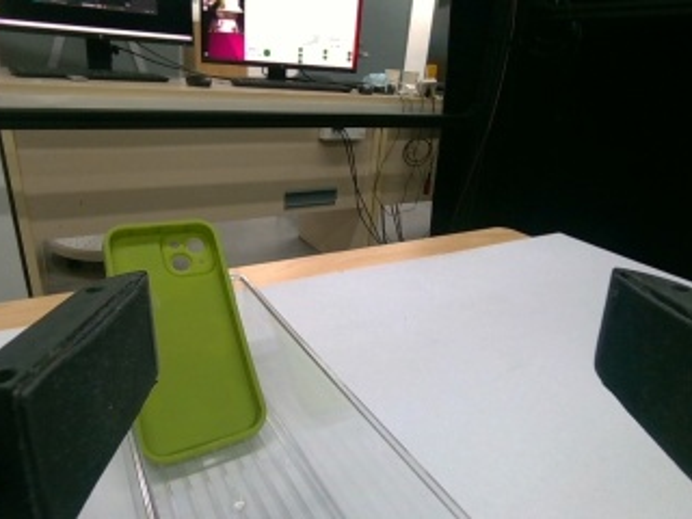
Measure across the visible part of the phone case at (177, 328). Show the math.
Physical size ≈ 15.0 cm
Endpoints: (152, 225), (208, 450)
Apparent size = √((208 - 152)² + (450 - 225)²) = 232 px
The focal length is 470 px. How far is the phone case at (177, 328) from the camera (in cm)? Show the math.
Distance = focal length × physical size / apparent size = 470 × 15.0 / 232 = 30.4 cm
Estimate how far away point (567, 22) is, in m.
1.292
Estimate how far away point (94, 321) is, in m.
0.073
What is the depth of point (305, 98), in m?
1.476
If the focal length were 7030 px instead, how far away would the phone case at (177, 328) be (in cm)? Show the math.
Distance = focal length × physical size / apparent size = 7030 × 15.0 / 232 = 454.5 cm
